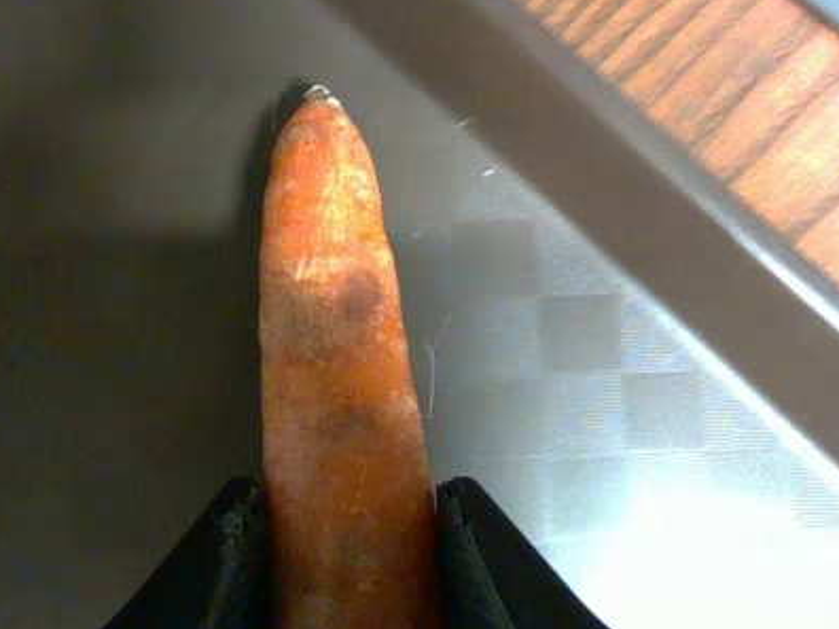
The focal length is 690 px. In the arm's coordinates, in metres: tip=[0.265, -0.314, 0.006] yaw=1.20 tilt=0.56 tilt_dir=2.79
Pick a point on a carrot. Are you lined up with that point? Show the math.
Carrot: at (346, 477)
Spot straight below the gripper: (346, 513)
Error right in the picture: about 0.000 m
Error up in the picture: about 0.008 m
Picture right, in the arm's axes = (cos(yaw), sin(yaw)) = (cos(1.20), sin(1.20)) = (0.362, 0.932)
Picture up, in the arm's axes = (-sin(yaw), cos(yaw)) = (-0.932, 0.362)
Move = error right * picture right + error up * picture up = 0.000 * (0.362, 0.932) + 0.008 * (-0.932, 0.362) = (-0.007, 0.003) m
Target = tip + move = (0.265, -0.314) + (-0.007, 0.003) = (0.258, -0.311) m
Distance to move = sqrt((-0.007)^2 + 0.003^2) = 0.008 m
Lined up (within 0.02 m)? 0.008 < 0.02, so yes
